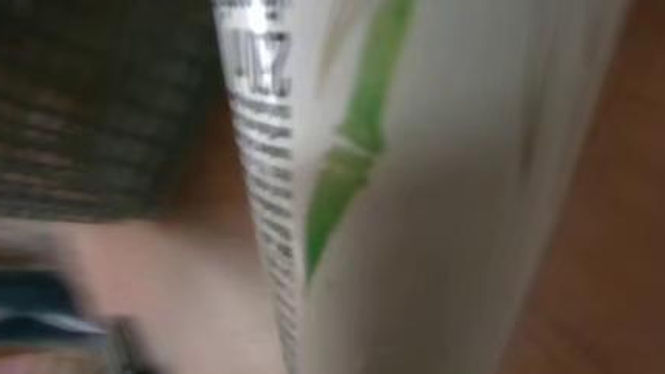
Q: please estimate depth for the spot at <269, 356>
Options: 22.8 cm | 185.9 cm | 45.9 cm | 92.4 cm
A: 45.9 cm
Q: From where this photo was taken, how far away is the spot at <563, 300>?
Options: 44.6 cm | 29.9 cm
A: 29.9 cm
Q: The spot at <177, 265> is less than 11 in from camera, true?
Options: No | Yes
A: No
